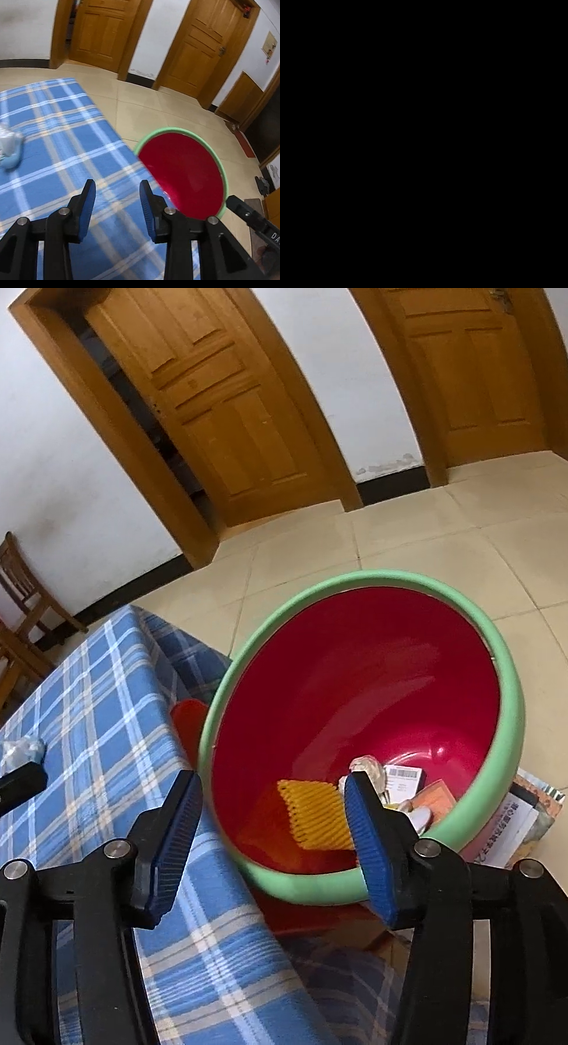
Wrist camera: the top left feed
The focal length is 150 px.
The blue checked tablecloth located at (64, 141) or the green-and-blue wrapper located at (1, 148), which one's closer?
green-and-blue wrapper
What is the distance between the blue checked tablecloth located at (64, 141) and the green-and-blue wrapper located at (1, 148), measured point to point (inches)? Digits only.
3.9
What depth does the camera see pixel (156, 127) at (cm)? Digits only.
128.3
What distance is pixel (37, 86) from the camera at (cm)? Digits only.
26.5
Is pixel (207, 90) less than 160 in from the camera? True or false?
true
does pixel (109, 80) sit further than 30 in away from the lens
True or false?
true
